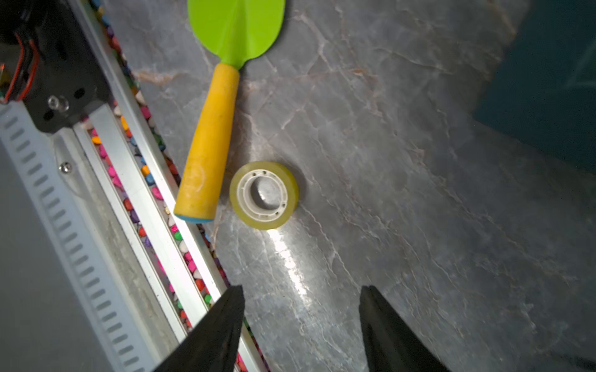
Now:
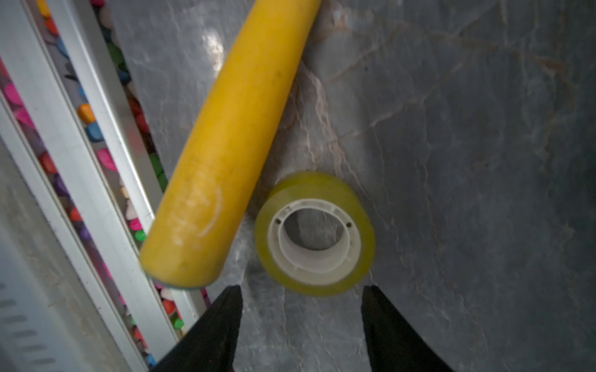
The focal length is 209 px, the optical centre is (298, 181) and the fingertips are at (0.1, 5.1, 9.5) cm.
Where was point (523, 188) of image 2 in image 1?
[378, 135]
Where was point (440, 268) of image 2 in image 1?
[354, 200]
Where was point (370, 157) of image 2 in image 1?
[287, 145]
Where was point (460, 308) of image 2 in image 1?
[381, 226]
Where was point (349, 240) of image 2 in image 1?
[281, 189]
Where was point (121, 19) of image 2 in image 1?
[158, 118]
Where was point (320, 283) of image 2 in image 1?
[272, 219]
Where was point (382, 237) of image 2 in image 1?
[310, 190]
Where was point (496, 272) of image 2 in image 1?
[391, 192]
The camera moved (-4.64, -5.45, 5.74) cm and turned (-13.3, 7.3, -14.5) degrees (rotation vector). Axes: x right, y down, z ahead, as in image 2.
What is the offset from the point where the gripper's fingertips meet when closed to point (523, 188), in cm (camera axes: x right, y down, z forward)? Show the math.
In image 1: (378, 135)
Lens distortion: small
Without the rotation = (378, 135) rotated by (13.3, -7.3, 14.5) degrees = (368, 104)
Parallax in x = 368 − 523 = -155 px
Pixels from centre = 368 − 298 = 70 px
Depth = (focal length × move right − pixels from centre × move ahead) ÷ parallax = (209 × (-4.64) − 70 × 5.74) ÷ (-155) = (-969.76 − 401.8) ÷ (-155) = -1371.56 ÷ (-155) = 8.8 cm
Right of the camera = (x − centre x) × depth ÷ focal length = (523 − 298) × 8.8 ÷ 209 = 9.5 cm
Down from the camera = (y − centre y) × depth ÷ focal length = (188 − 181) × 8.8 ÷ 209 = 0.3 cm
From the fingertips = (right, down, depth) − fingertips = (9.5, 0.3, 8.8) − (0.1, 5.1, 9.5) = (9.4, -4.8, -0.7) cm
Would the fingertips close on that exact spot? no
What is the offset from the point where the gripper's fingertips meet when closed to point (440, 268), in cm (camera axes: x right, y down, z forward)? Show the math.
In image 1: (354, 200)
Lens distortion: small
Without the rotation = (354, 200) rotated by (13.3, -7.3, 14.5) degrees = (326, 162)
Parallax in x = 326 − 440 = -114 px
Pixels from centre = 326 − 298 = 28 px
Depth = (focal length × move right − pixels from centre × move ahead) ÷ parallax = (209 × (-4.64) − 28 × 5.74) ÷ (-114) = (-969.76 − 160.72) ÷ (-114) = -1130.48 ÷ (-114) = 9.9 cm
Right of the camera ≈ 6.7 cm
Down from the camera ≈ 3.9 cm
From the fingertips = (right, down, depth) − fingertips = (6.7, 3.9, 9.9) − (0.1, 5.1, 9.5) = (6.6, -1.2, 0.4) cm
Would the fingertips close on that exact spot? no
